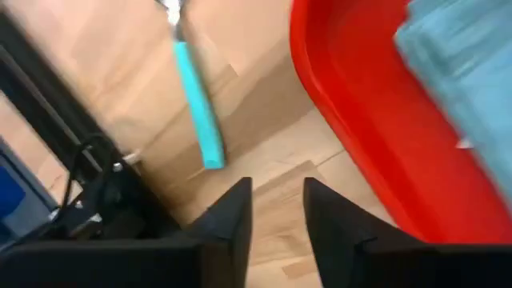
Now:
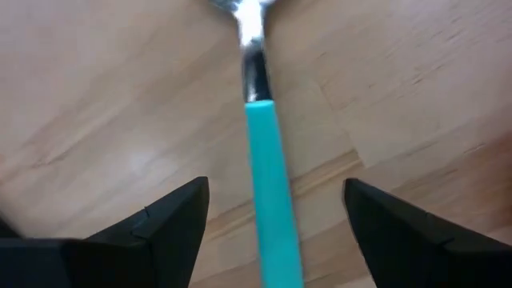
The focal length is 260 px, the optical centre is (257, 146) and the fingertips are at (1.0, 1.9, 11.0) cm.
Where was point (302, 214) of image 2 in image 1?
[217, 105]
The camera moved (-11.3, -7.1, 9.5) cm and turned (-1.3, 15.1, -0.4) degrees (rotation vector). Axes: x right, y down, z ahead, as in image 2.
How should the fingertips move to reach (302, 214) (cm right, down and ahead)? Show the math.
Match in image 1: (217, 105)
Lens distortion: small
Without the rotation = (217, 105) rotated by (1.3, -15.1, 0.4) degrees = (142, 95)
Shift in x = 142 − 302 = -160 px
Pixels from centre = 142 − 257 = -115 px
Depth = (focal length × move right − pixels from centre × move ahead) / shift = (260 × (-11.3) − (-115) × 9.5) / (-160) = (-2938 − (-1092.5)) / (-160) = -1845.5 / (-160) = 11.5 cm
Right of the camera = (x − centre x) × depth / focal length = (302 − 257) × 11.5 / 260 = 2.0 cm
Down from the camera = (y − centre y) × depth / focal length = (214 − 146) × 11.5 / 260 = 3.0 cm
Offset = (right, down, depth) − fingertips = (2.0, 3.0, 11.5) − (1.0, 1.9, 11.0) = (1.0, 1.1, 0.5) cm
Would the fingertips close on that exact spot? maybe
